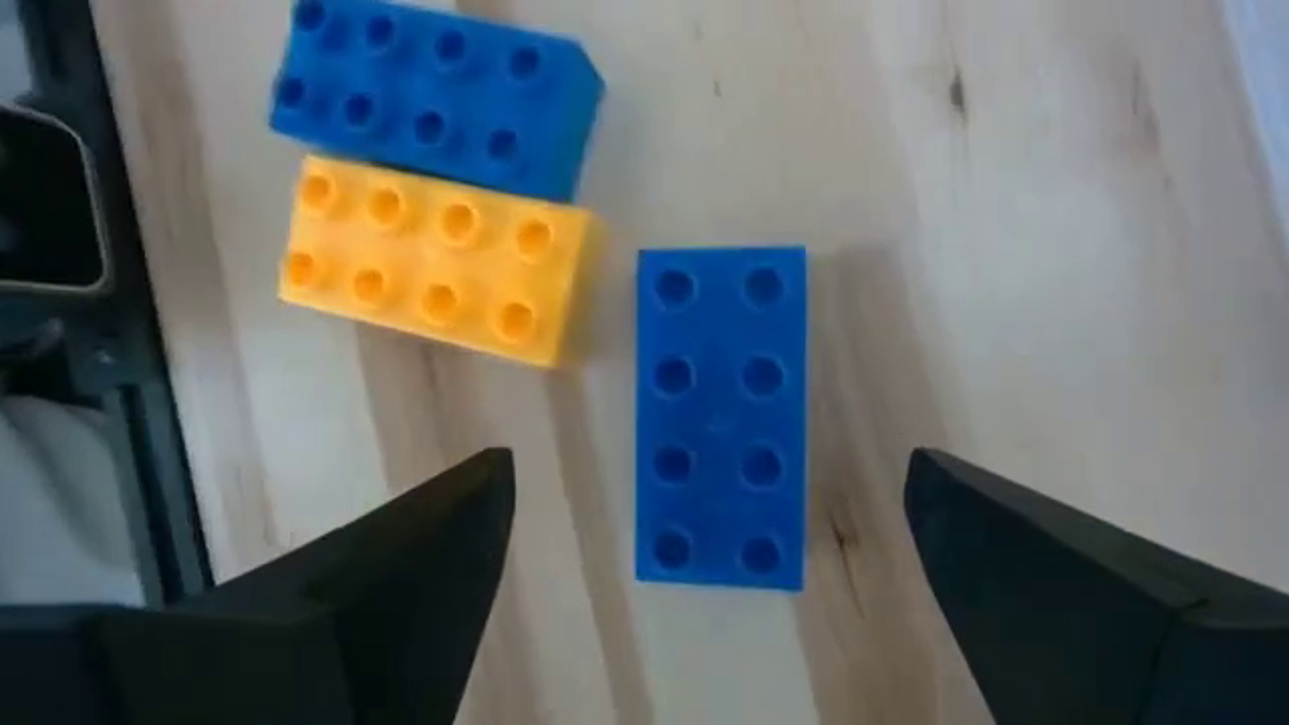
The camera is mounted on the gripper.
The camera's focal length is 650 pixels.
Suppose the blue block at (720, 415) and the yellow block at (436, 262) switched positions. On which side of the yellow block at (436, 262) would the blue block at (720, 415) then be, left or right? Left
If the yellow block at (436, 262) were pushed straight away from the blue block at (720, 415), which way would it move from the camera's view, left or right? Left
